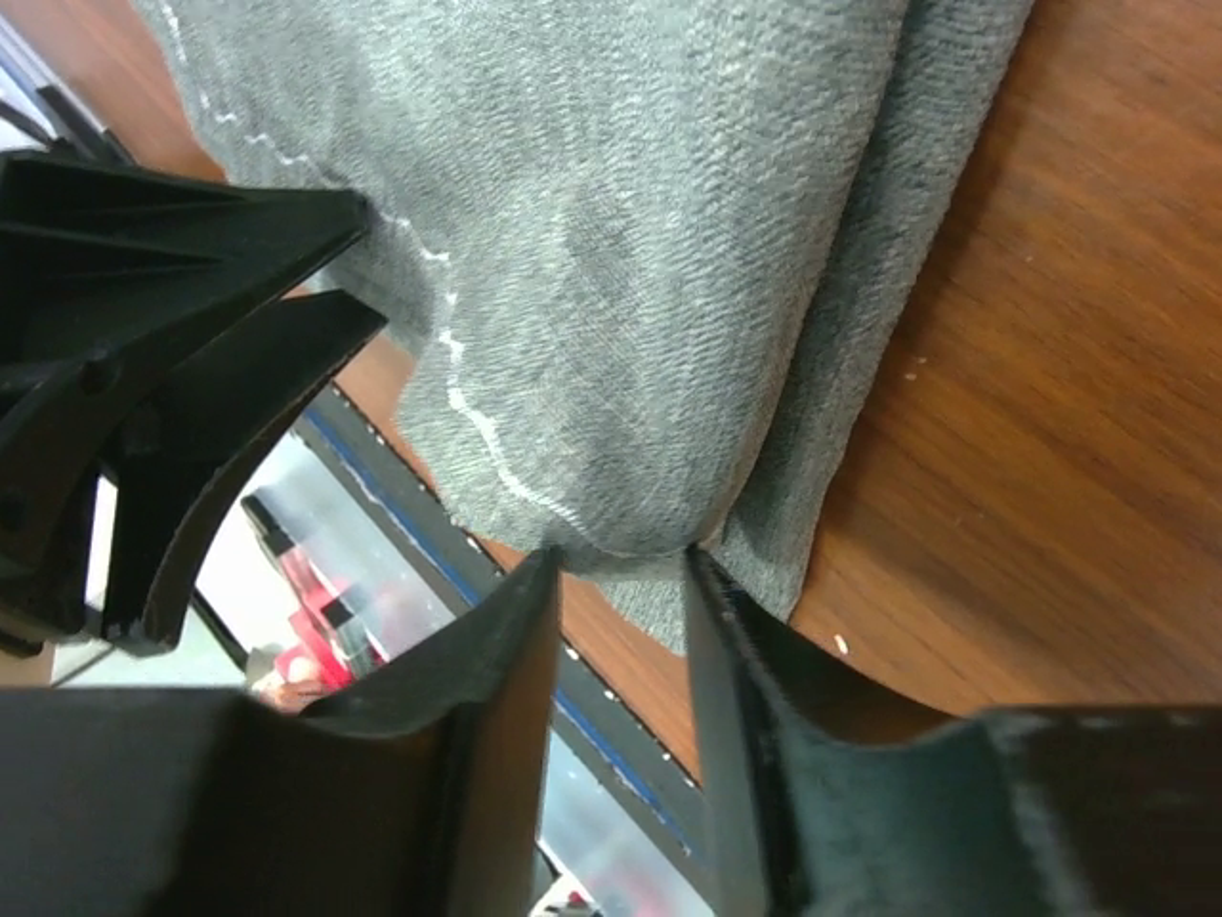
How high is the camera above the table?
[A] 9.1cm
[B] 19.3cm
A

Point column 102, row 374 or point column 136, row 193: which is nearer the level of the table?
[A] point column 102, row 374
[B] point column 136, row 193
B

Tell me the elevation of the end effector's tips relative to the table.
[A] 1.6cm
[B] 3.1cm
B

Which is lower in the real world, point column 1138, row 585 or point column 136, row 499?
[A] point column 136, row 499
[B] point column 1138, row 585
B

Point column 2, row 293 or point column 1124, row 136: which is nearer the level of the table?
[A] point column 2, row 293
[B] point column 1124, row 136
B

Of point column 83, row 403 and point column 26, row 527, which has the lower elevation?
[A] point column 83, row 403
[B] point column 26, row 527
A

